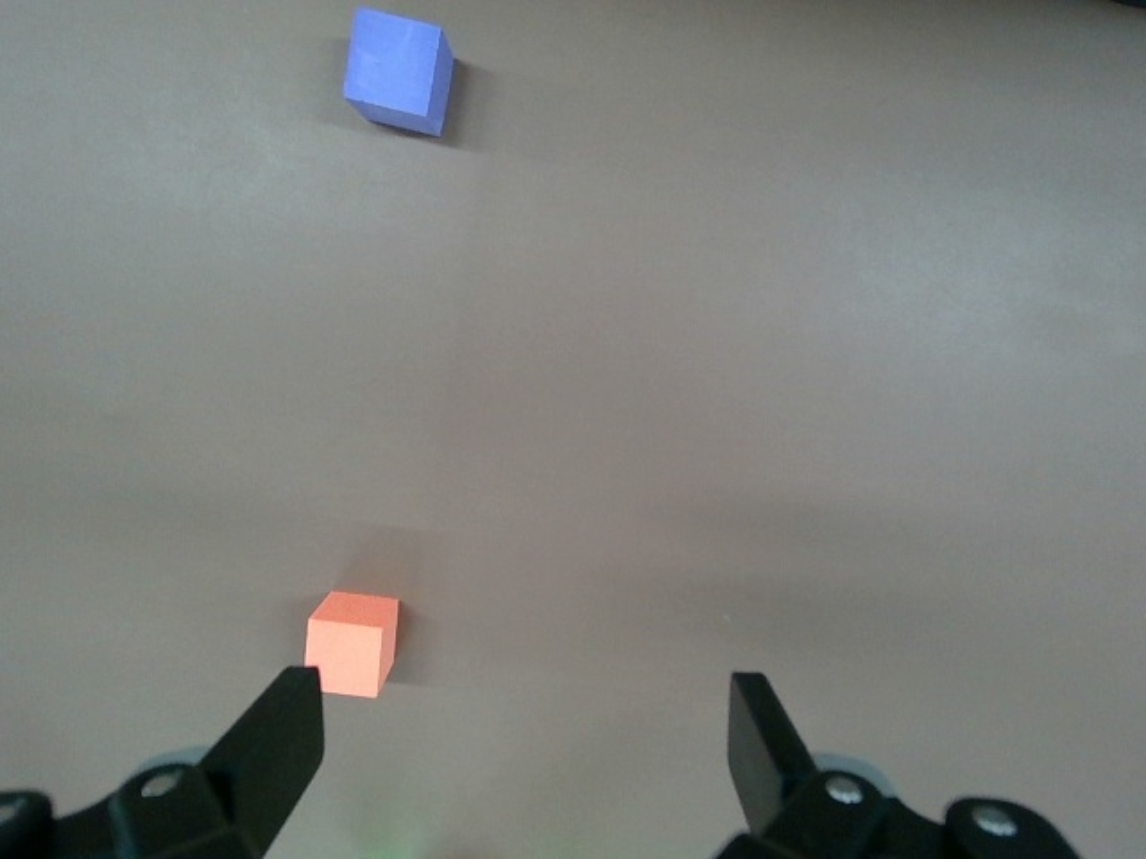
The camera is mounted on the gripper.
Prompt: If the photo were flipped vertically, which side would the sky-blue blue block at x=400, y=63 be on, right or left?
Response: Left.

Prompt: If the sky-blue blue block at x=400, y=63 were pushed a little toward the right edge of the frame, would it get farther from the centre?
Response: No.

